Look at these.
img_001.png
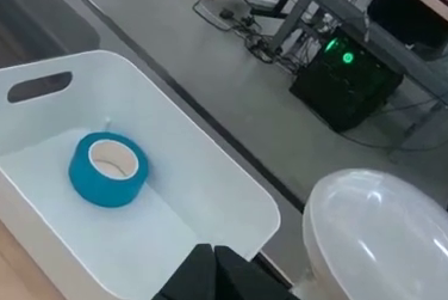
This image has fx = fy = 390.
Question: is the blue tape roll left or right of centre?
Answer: left

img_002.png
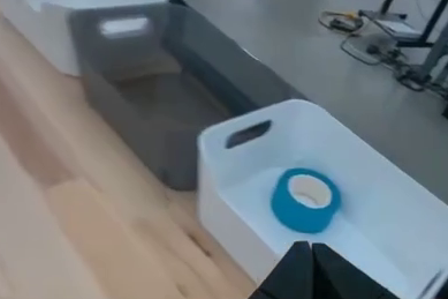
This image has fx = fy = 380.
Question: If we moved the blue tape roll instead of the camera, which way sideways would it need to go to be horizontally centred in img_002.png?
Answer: left

